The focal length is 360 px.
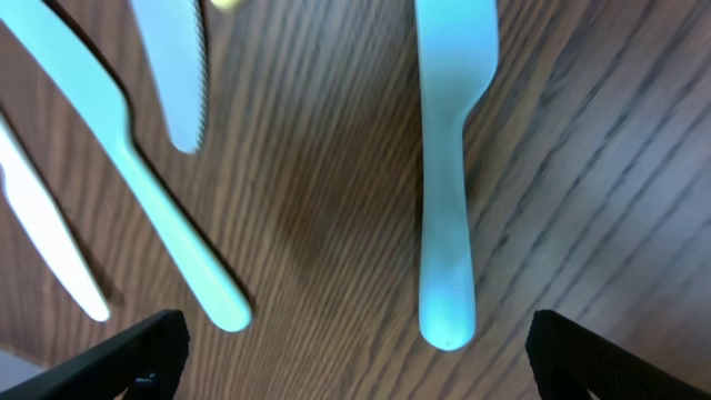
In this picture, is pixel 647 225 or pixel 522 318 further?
pixel 522 318

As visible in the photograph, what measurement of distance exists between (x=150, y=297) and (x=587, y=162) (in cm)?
19.7

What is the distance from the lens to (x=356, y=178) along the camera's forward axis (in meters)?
0.132

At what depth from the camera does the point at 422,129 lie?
11.8 cm

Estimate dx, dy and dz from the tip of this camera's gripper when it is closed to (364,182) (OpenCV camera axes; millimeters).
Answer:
(5, -41, 37)

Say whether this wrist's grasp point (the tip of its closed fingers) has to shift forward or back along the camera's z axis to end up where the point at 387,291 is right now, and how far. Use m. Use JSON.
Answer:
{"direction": "forward", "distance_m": 0.055}

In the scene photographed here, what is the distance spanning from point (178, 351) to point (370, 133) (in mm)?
86

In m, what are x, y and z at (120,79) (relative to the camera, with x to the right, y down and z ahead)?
(-0.087, -0.045, 0.134)

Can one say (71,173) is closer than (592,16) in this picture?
No

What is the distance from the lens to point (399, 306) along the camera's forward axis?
0.495 feet

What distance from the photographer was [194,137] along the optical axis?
135mm

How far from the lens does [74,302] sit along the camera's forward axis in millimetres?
191

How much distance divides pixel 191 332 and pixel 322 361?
0.069 metres

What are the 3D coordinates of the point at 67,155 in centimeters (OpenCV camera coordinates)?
(-12.2, -1.9, 15.3)

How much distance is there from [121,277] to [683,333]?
240 millimetres

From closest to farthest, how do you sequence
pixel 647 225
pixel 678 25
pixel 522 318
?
pixel 678 25 < pixel 647 225 < pixel 522 318

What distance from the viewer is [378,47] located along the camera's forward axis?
11.3cm

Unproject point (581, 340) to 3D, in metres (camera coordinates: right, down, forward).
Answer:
(0.047, 0.029, 0.073)

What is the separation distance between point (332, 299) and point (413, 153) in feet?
0.241

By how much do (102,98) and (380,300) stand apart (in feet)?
0.444

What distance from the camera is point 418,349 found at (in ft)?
0.520

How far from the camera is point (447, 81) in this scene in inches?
4.29

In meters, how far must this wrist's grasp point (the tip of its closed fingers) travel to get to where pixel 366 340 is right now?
0.074

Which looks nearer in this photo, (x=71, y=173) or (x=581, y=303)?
(x=581, y=303)

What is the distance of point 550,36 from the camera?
103mm

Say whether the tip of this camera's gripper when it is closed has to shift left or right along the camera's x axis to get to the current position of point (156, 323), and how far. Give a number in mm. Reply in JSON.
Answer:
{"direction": "left", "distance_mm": 45}

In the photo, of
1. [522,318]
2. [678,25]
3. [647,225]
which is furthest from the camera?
[522,318]
